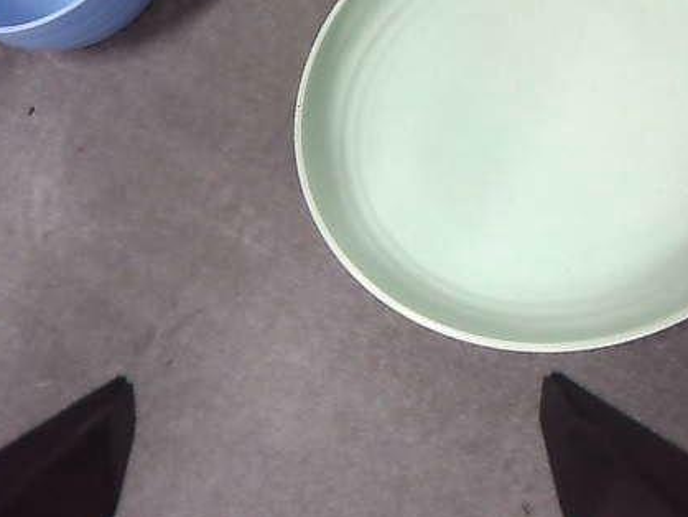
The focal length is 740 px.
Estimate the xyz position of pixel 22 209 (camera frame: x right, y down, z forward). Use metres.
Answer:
(-0.167, -0.025, 0.383)

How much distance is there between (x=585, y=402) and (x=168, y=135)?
11.74 inches

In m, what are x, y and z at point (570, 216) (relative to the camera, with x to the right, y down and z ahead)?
(0.090, -0.017, 0.297)

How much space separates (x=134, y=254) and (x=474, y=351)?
168 mm

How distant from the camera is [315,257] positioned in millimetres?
329

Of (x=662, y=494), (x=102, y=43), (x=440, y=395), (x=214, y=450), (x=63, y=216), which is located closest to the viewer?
(x=662, y=494)

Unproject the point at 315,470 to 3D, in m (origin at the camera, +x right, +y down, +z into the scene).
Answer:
(-0.012, 0.085, 0.304)

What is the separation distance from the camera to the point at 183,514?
315 millimetres

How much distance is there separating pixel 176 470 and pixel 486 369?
0.138 m

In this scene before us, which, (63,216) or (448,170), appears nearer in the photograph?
(448,170)

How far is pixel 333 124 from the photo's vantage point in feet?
1.082

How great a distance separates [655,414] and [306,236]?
15.7 centimetres

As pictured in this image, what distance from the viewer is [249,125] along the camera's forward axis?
35.7cm

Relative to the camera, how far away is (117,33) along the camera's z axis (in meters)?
0.399

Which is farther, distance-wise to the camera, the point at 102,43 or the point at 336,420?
the point at 102,43

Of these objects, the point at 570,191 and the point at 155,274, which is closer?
the point at 570,191

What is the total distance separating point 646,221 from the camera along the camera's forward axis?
0.288 m

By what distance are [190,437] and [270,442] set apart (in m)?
0.037

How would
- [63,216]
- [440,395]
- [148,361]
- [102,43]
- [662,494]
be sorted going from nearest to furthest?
1. [662,494]
2. [440,395]
3. [148,361]
4. [63,216]
5. [102,43]

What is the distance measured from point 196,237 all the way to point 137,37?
0.126 metres

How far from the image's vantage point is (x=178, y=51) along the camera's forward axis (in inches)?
15.04

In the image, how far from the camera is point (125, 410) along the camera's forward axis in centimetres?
12.1

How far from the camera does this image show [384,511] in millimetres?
292
